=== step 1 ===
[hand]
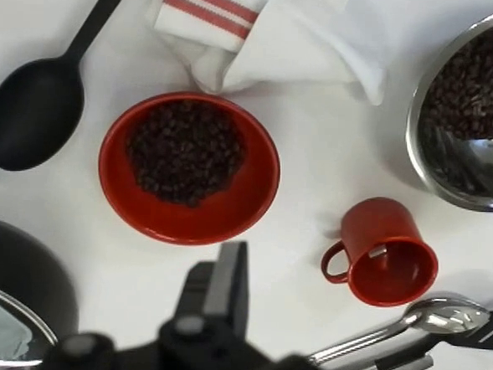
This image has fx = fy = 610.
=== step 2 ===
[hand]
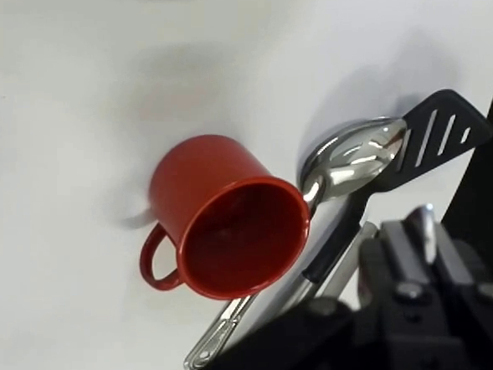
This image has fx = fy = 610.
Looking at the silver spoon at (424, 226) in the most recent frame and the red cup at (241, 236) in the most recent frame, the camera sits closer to the silver spoon.
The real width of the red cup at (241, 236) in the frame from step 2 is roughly 10.4 centimeters.
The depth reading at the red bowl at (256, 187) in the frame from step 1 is 60.4 centimeters.
